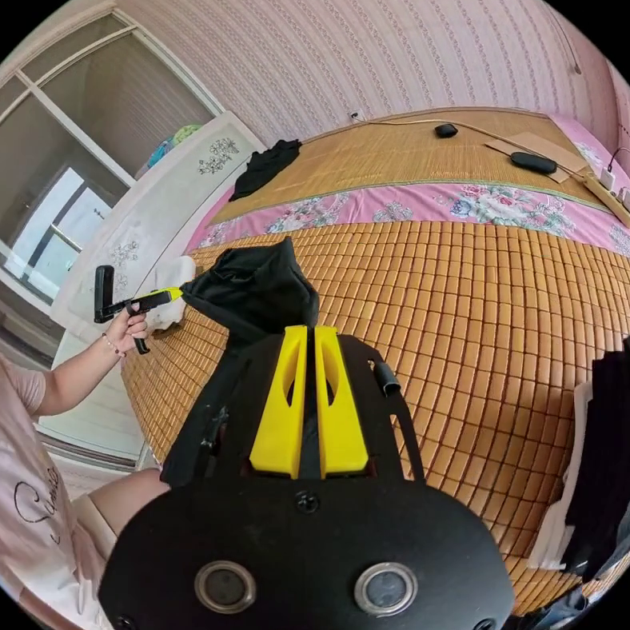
<question>How do the spot at (395, 165) and the spot at (497, 380) compare, which is closer to the camera?</question>
<answer>spot at (497, 380)</answer>
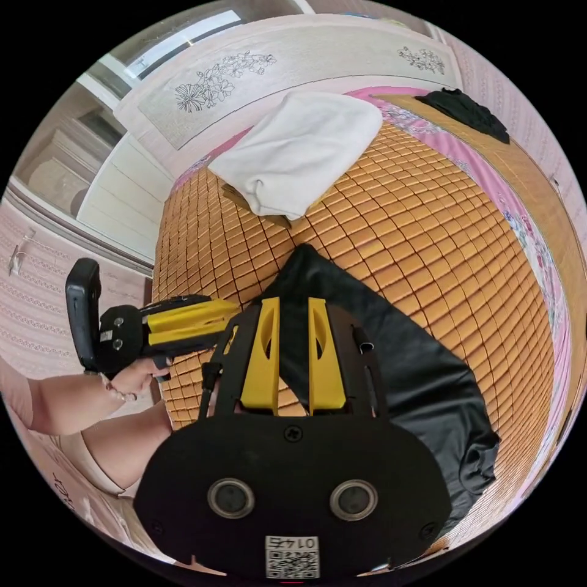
<question>How do the spot at (417, 329) and the spot at (240, 153) compare, which is closer to the camera?</question>
<answer>spot at (417, 329)</answer>
